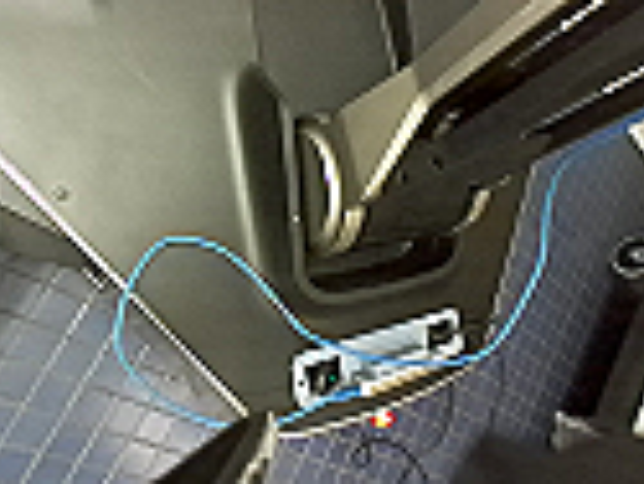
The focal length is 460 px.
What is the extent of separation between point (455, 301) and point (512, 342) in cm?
73.6

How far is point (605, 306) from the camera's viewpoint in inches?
53.62

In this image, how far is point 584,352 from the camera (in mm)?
1331

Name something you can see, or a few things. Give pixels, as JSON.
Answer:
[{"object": "blue cable", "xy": [146, 260]}]

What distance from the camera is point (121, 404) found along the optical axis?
68.3 cm

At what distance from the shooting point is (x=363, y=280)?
1.560 feet

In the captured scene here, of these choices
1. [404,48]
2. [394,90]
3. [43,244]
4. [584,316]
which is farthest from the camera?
[584,316]

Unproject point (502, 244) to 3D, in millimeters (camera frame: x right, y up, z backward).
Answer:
(232, -4, -587)

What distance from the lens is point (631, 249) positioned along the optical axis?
4.405 feet

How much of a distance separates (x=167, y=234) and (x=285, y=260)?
0.339ft

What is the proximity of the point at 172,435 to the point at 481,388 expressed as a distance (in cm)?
70.8

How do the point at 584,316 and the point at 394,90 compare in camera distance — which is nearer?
the point at 394,90

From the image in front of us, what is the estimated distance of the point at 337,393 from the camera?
44.6 cm

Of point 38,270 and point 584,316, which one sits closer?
point 38,270

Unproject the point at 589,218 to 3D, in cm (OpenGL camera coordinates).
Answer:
(76.3, 6.6, -129.0)

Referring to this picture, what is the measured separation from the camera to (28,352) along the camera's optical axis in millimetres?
620

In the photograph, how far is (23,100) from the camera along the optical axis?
350 mm

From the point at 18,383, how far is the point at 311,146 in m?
0.530
